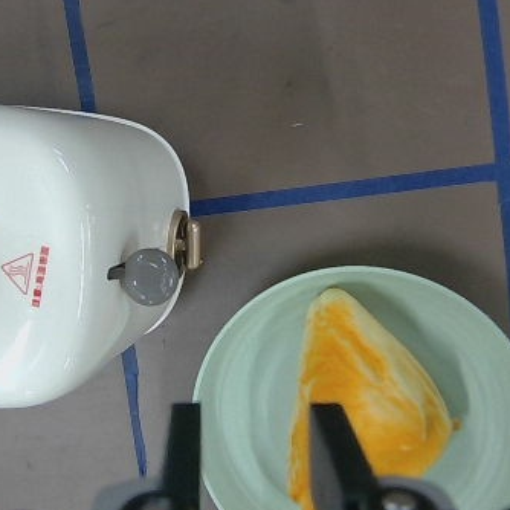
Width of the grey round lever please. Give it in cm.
around 2.3cm
